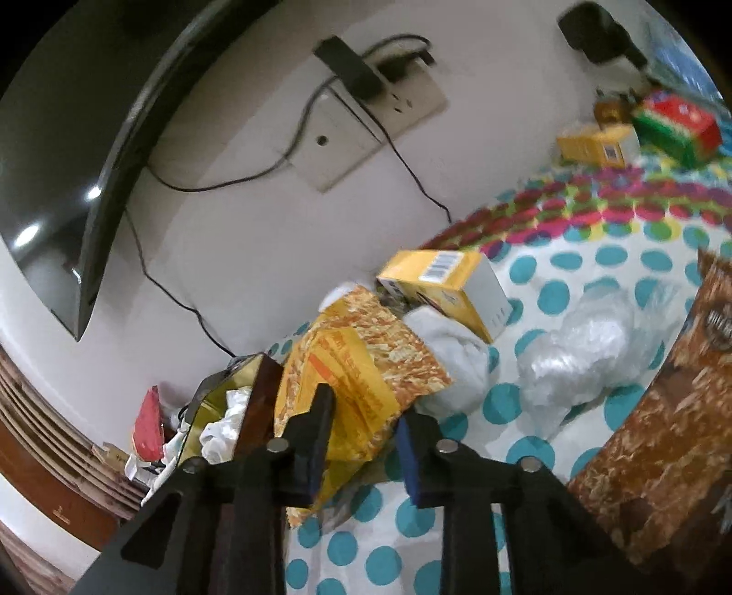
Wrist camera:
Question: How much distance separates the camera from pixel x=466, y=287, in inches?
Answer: 5.6 inches.

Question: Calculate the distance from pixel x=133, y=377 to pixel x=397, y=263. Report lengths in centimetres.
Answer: 74.5 centimetres.

